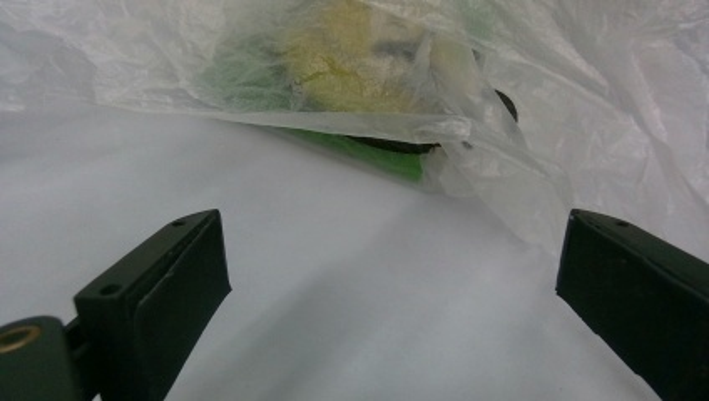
- Given point x=59, y=299 and point x=557, y=206, return the one closer to the camera.
= point x=59, y=299
- Given point x=56, y=234 and point x=624, y=147, return the one closer to the camera.
= point x=56, y=234
- Given point x=435, y=233 and point x=229, y=380, return the one closer to the camera.
= point x=229, y=380
- I want to know how far point x=517, y=263 is from the camera. Give it in mm. Just the number.
= 156
- How long would a straight line from point x=229, y=380 to point x=56, y=234 be (mm)? Just the number.
= 89
- how far apart point x=624, y=147 and point x=557, y=206
Give it in mm. Just the number.
= 66
